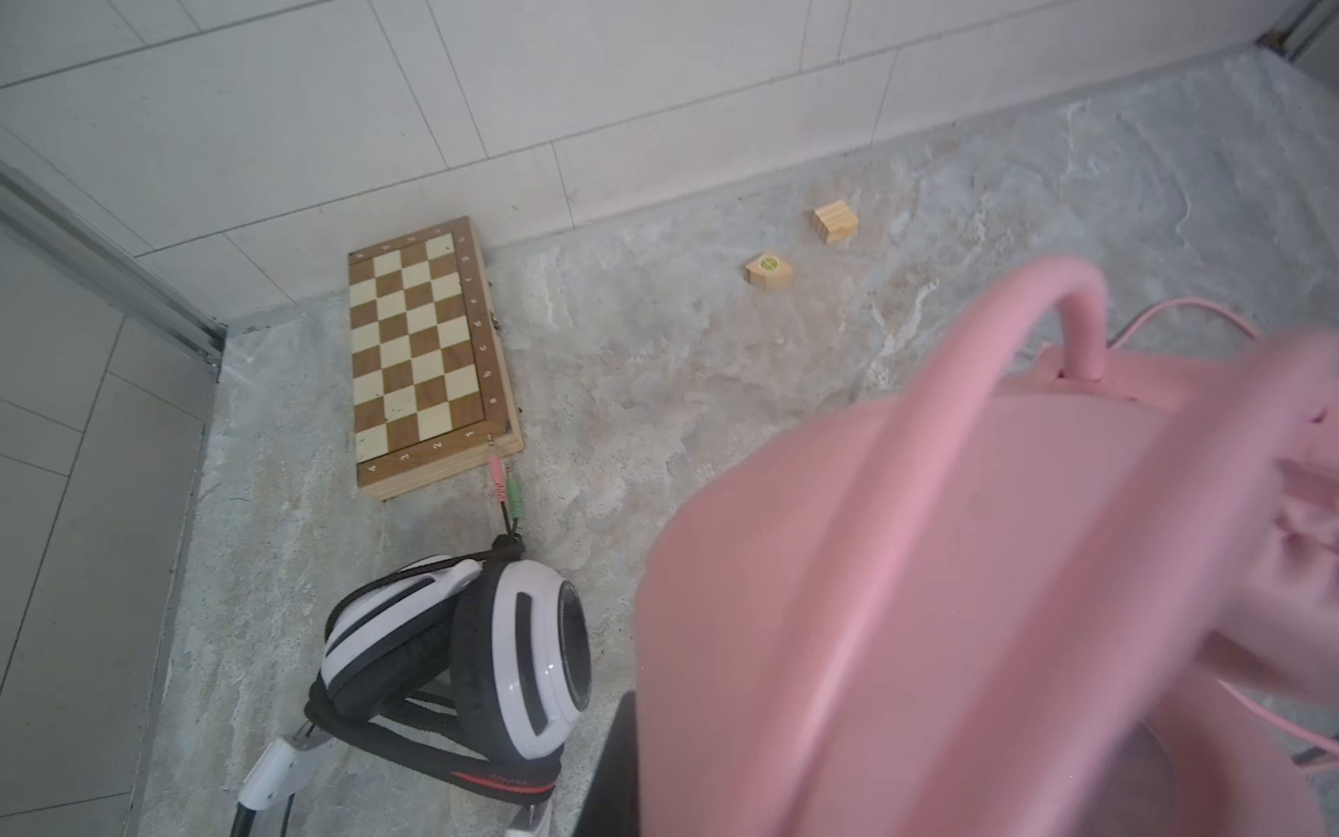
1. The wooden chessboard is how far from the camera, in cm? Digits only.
37.0
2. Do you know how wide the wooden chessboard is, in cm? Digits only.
12.4
